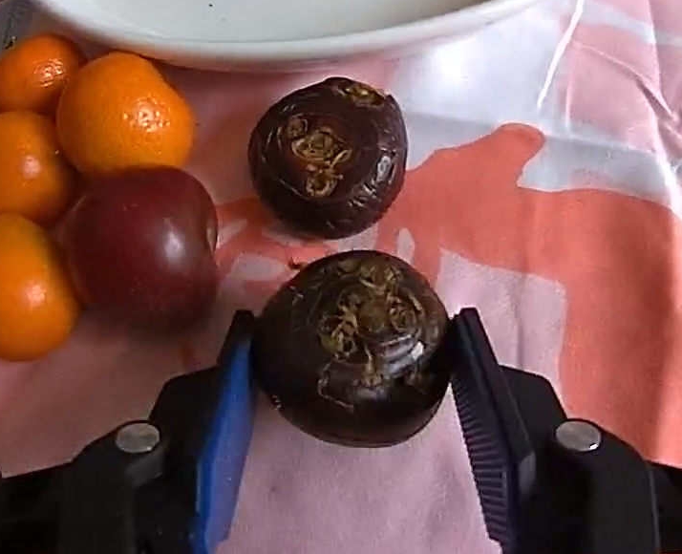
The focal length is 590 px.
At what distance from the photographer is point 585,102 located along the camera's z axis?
162 millimetres

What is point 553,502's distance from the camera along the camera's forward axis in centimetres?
7.5

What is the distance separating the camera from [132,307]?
127 mm

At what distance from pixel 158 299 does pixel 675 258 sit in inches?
5.06

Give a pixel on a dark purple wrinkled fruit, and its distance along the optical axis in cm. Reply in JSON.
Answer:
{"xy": [360, 367], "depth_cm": 10.5}

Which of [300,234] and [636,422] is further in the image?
[300,234]

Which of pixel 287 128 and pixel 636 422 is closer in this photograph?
pixel 636 422

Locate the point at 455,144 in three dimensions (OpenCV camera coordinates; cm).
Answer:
(3.2, -3.7, 16.1)

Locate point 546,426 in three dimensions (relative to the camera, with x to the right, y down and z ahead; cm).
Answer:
(3.1, 2.4, 8.6)

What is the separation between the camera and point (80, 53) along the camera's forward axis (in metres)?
0.164

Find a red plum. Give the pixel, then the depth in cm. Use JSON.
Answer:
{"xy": [145, 247], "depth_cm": 12.2}

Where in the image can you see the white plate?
(140, 13)

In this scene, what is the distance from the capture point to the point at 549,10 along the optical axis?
17.9 centimetres

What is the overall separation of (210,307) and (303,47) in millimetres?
69

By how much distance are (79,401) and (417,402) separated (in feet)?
0.286

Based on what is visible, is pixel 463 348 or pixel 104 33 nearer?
pixel 463 348

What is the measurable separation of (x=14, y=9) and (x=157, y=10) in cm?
8.6

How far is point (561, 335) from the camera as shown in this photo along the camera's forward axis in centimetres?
13.6

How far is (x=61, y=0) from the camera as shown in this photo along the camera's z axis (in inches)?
6.34

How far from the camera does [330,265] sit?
0.117m
